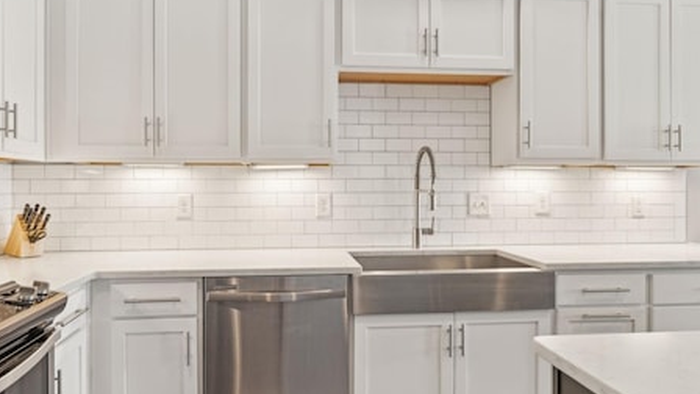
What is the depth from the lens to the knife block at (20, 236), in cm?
252.5
